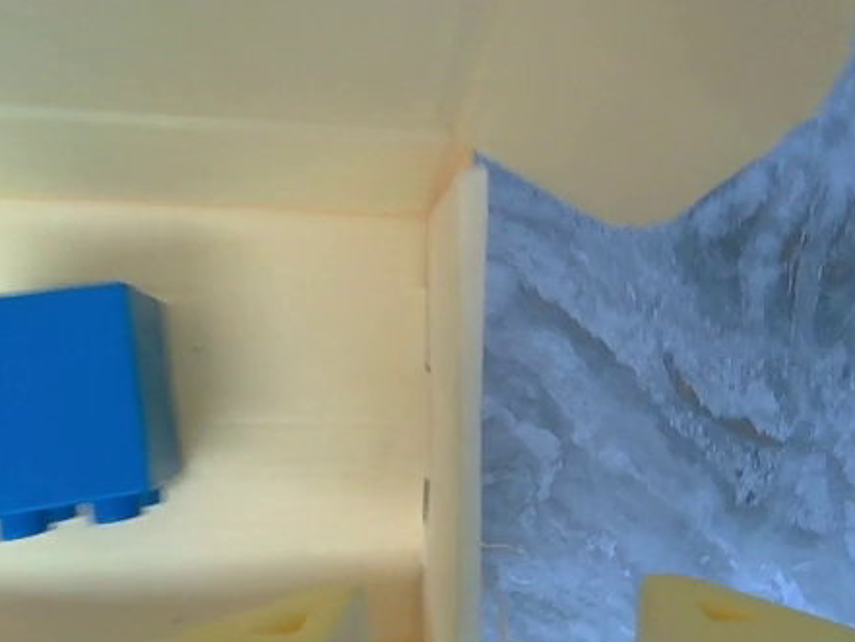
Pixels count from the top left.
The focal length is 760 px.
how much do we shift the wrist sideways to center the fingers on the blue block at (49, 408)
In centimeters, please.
left: 8

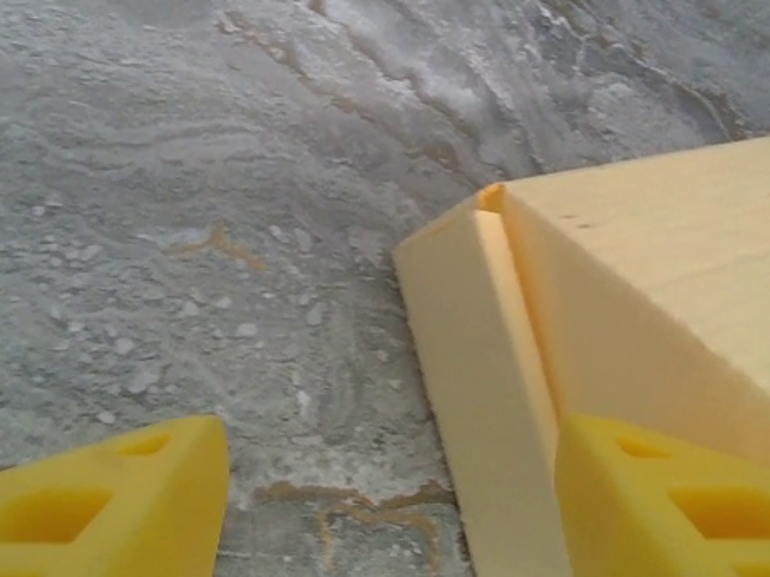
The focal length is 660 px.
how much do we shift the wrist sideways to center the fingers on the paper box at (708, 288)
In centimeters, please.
right: 5

